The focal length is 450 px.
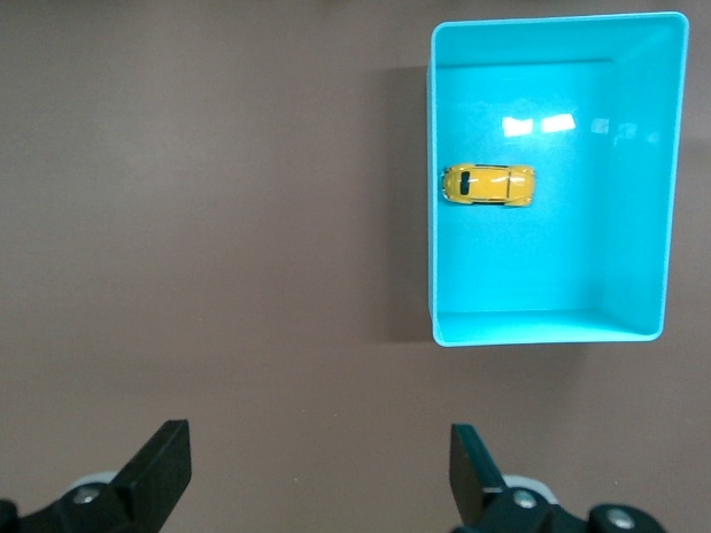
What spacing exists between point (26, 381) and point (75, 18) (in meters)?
0.469

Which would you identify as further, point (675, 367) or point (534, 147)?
point (675, 367)

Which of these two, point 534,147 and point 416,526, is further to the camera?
point 416,526

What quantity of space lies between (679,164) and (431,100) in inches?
12.73

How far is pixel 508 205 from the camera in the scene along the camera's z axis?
0.527 meters

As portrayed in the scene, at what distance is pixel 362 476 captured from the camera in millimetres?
602

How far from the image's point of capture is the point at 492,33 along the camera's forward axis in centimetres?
44.2

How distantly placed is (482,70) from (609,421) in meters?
0.476

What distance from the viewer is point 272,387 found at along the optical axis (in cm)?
58.6

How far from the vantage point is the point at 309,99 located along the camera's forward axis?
53.3 cm

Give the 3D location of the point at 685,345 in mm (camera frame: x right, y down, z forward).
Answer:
(422, 101, 565)

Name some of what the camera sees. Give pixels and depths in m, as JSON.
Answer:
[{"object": "car", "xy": [488, 184], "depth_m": 0.510}, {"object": "bin", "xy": [671, 179], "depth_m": 0.416}]

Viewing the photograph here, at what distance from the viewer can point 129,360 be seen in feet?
1.919

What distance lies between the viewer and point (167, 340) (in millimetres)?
580

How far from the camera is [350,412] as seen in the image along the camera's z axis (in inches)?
23.18

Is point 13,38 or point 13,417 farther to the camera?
point 13,417

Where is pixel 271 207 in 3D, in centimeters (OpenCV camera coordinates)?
(-10.4, -7.3, 55.2)

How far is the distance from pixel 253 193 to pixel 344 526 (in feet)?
1.548
